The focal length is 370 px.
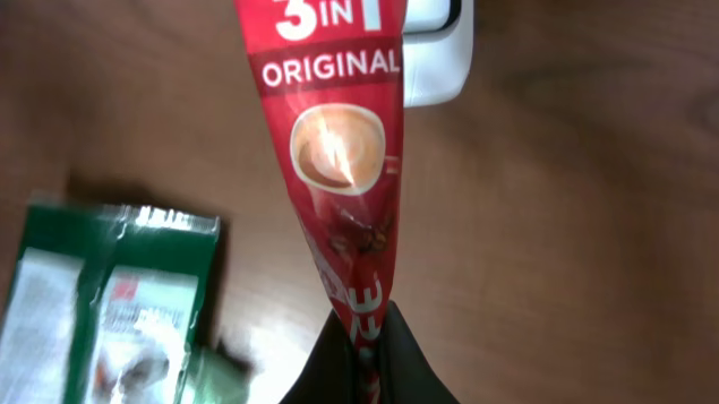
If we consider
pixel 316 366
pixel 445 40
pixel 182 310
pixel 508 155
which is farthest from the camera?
pixel 508 155

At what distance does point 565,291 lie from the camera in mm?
277

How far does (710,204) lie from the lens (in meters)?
0.270

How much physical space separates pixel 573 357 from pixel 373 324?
27.4 centimetres

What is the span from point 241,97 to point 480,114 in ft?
0.611

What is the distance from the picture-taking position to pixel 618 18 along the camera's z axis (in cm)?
27.3

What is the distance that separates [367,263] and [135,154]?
0.294 metres

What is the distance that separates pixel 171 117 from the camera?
0.958 ft

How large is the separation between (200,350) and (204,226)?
0.307 feet

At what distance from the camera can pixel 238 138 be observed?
0.289m

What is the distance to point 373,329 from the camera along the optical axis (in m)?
0.075

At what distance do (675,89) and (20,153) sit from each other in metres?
0.516

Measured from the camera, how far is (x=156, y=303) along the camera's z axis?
0.254 meters

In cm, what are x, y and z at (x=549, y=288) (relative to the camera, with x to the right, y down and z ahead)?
(14.4, 6.5, 27.7)

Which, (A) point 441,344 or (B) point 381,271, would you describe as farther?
(A) point 441,344

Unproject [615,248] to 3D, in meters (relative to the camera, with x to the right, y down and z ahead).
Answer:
(0.192, 0.035, 0.274)

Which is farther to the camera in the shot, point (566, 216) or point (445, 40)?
point (566, 216)

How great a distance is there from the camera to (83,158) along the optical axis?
0.296 meters

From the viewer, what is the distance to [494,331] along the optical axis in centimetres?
28.0

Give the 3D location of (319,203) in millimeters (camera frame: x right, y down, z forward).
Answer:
(-7, 0, 66)

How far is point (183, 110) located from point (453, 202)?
0.225m

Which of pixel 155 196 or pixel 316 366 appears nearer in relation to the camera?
pixel 316 366

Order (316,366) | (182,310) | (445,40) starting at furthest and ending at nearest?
1. (182,310)
2. (445,40)
3. (316,366)
